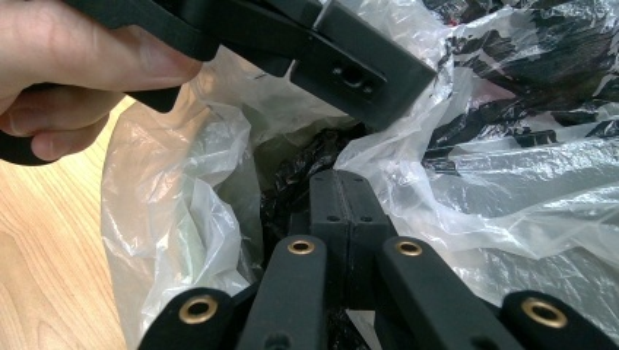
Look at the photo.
For this image, determine the depth of the surface at [191, 35]. I need it in centimeters. Roughly is fine. Digits only.
=> 8
In this picture, how far from the camera is the surface at [200, 34]? I need it in centimeters. Roughly is fine. Digits only.
=> 8
Range to the surface at [89, 34]? I need it in centimeters. Roughly is fine. Digits only.
=> 8
